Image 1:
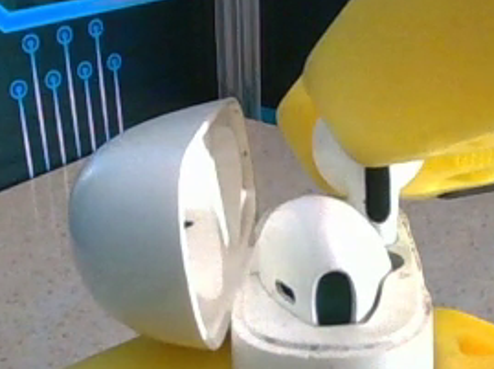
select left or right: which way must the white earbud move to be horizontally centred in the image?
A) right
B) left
B
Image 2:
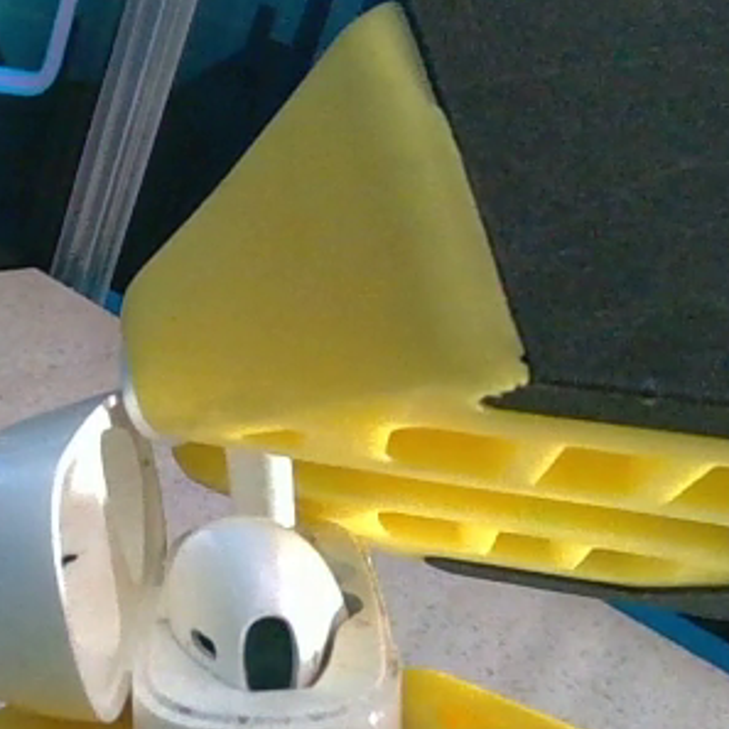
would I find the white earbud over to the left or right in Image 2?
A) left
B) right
A
